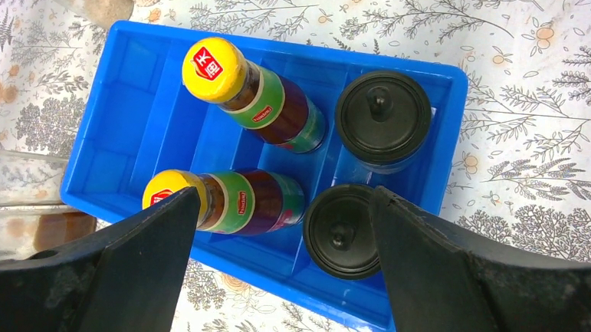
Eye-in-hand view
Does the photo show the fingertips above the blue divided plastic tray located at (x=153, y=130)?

No.

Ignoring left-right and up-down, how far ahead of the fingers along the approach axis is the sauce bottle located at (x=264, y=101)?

7.0 centimeters.

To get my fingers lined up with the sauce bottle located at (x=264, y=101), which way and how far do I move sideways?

1.2 centimeters to the left, more or less.

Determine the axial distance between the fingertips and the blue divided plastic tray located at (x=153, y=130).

20.1 centimeters from the fingertips.

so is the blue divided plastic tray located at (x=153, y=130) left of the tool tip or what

yes

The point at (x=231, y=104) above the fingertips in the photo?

Yes.

